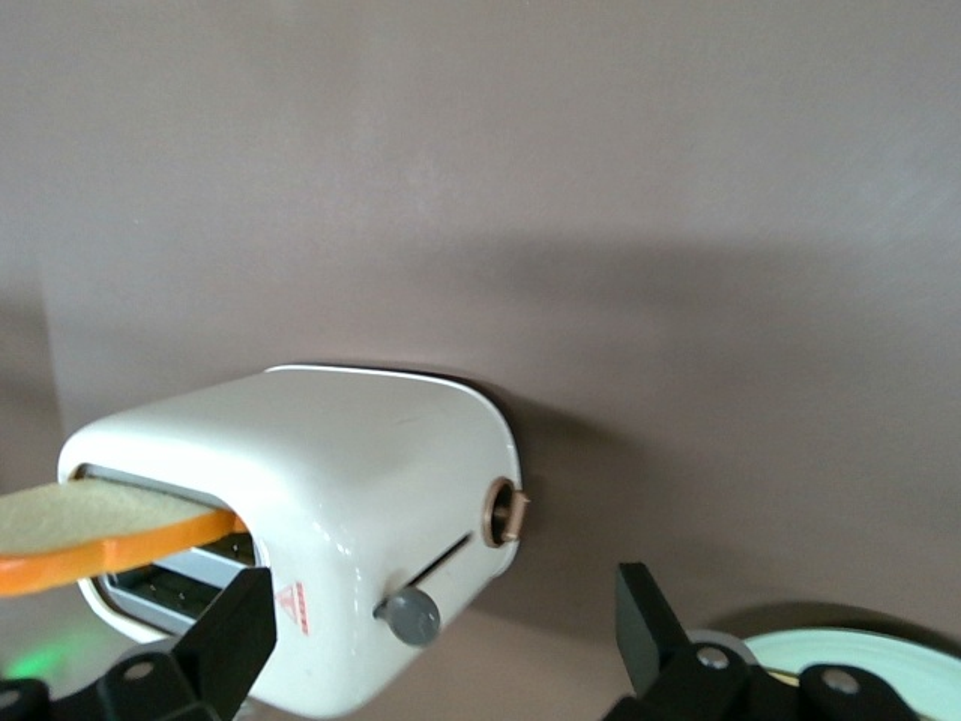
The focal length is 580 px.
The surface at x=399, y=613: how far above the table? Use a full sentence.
Measured up from the table, the surface at x=399, y=613 is at 14.8 cm.
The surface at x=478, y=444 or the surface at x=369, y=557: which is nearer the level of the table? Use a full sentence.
The one that's lower is the surface at x=478, y=444.
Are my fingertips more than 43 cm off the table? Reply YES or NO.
NO.
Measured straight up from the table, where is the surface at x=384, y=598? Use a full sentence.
Relative to the table, the height of the surface at x=384, y=598 is 14.5 cm.
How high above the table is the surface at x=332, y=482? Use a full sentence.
The surface at x=332, y=482 is 14.5 cm above the table.
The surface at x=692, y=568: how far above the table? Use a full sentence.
The surface at x=692, y=568 is 0.0 cm above the table.
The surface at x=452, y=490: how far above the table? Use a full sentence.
Measured up from the table, the surface at x=452, y=490 is at 8.4 cm.
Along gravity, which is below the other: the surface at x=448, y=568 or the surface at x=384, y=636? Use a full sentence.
Of the surface at x=448, y=568 and the surface at x=384, y=636, the surface at x=448, y=568 is lower.
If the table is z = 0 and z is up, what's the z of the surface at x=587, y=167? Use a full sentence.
Relative to the table, the height of the surface at x=587, y=167 is 0.0 cm.
